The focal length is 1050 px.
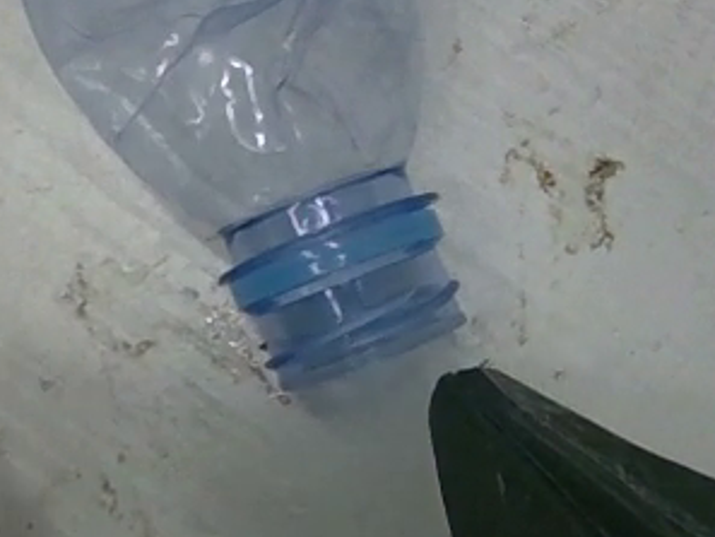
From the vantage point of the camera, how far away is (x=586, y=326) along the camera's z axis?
0.170 m

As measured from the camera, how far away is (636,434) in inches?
6.61

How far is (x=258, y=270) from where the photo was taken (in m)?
0.160

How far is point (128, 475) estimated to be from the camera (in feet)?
0.546

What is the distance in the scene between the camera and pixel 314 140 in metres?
0.173

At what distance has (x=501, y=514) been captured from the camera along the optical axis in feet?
0.420

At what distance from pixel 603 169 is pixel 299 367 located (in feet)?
0.187

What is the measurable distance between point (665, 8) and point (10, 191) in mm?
111

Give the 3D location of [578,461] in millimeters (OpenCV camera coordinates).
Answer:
(21, 19, 110)

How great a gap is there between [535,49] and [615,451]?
8.3cm

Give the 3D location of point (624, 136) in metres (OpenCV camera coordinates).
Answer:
(0.041, -0.021, 0.174)

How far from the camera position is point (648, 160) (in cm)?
17.4

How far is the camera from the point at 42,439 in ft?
0.548

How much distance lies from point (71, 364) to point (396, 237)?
5.7 centimetres

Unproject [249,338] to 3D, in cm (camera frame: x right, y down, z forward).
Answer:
(-1.8, 1.1, 16.9)

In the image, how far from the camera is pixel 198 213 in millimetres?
172

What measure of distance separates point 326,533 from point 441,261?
46mm

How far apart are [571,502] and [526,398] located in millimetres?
27
